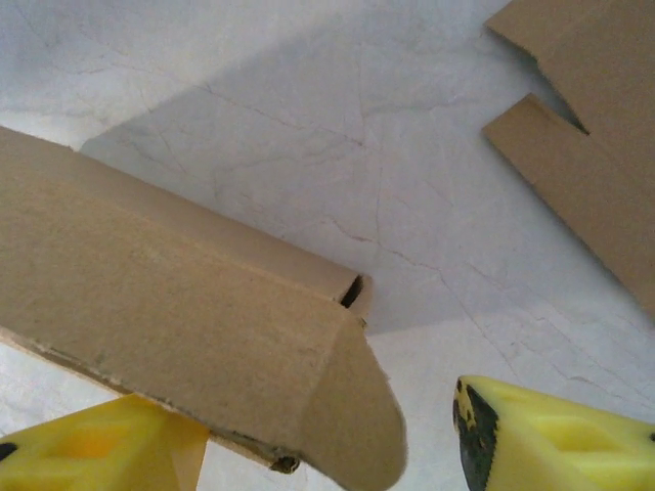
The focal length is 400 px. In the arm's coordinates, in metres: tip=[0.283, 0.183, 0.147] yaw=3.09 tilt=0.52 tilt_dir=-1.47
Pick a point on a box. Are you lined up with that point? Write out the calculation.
Box: at (592, 173)
Going straight down, the gripper lands at: (348, 321)
Error right in the image ≈ 0.125 m
Error up in the image ≈ 0.078 m
Image right, in the arm's axes = (cos(yaw), sin(yaw)) = (cos(3.09), sin(3.09)) = (-0.999, 0.052)
Image up, in the arm's axes = (-sin(yaw), cos(yaw)) = (-0.052, -0.999)
Move = error right × image right + error up × image up = 0.125 × (-0.999, 0.052) + 0.078 × (-0.052, -0.999) = (-0.129, -0.071) m
Goal = tip + move = (0.283, 0.183) + (-0.129, -0.071) = (0.154, 0.112) m
Length of the move = √((-0.129)² + (-0.071)²) = 0.147 m
Lined up (within 0.02 m)? 0.147 ≥ 0.02, so no
